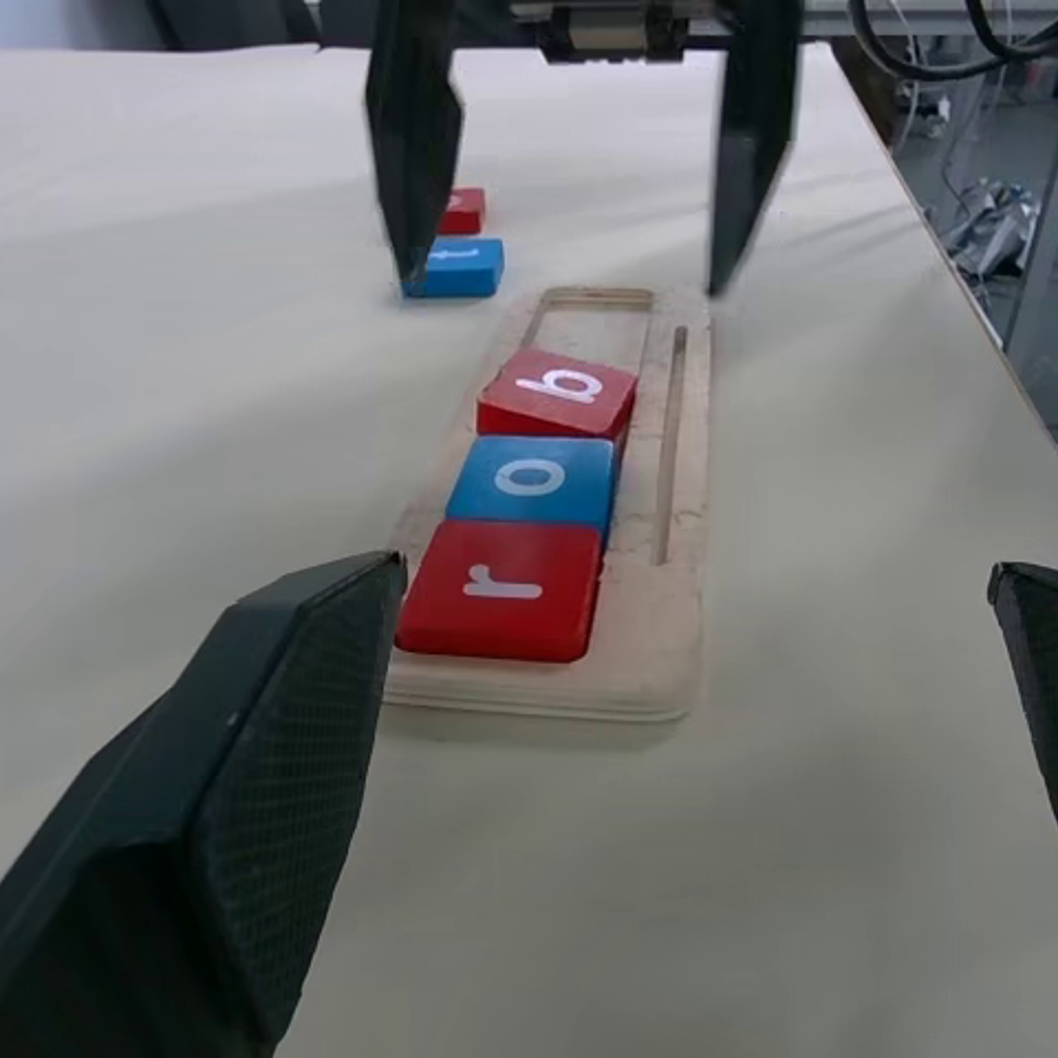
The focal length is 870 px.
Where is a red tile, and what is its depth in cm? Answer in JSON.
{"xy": [503, 589], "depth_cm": 13.9}
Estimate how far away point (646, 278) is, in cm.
27.3
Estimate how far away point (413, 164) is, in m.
0.213
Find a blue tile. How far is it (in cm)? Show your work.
Location: (514, 479)
Opposite edges: (461, 472), (612, 489)
Span in the image = sqrt((612 - 461)^2 + (489 - 472)^2) = 152 px
Physical span: about 2.9 cm
Distance from the camera = focal length * physical span / span in the image = 870 * 2.9 / 152 = 16.6 cm
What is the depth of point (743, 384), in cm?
22.0
